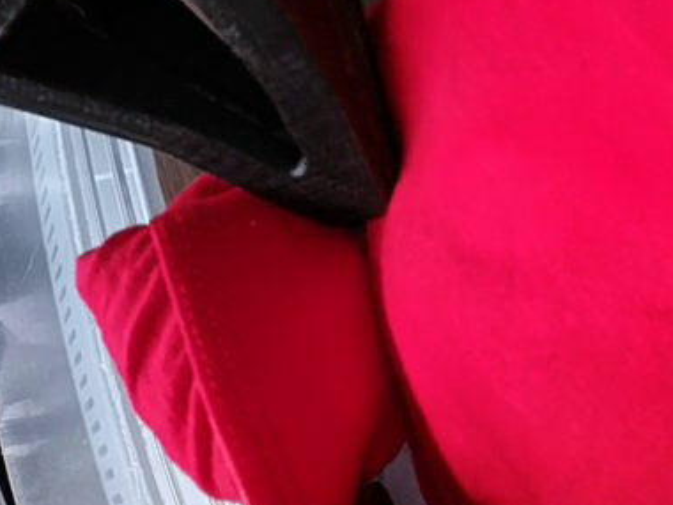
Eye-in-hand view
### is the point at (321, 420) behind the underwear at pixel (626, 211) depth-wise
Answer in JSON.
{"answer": true}

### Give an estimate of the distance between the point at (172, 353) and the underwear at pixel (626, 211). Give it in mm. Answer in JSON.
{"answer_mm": 61}

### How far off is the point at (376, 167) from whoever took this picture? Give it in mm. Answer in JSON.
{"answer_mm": 88}

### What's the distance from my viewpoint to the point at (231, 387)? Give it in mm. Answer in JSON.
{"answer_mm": 77}

